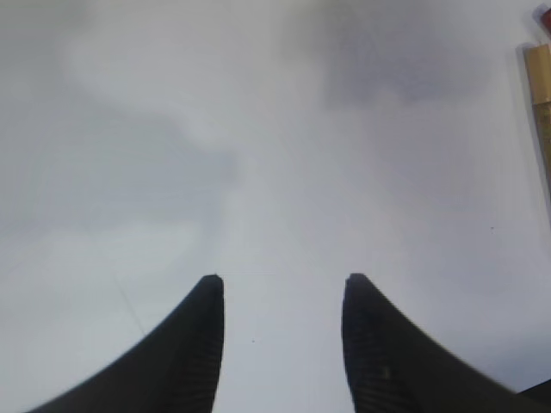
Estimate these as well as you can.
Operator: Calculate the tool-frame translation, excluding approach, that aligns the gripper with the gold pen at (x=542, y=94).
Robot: right 150 mm; up 38 mm
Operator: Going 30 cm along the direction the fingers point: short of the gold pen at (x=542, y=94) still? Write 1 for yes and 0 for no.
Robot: 0
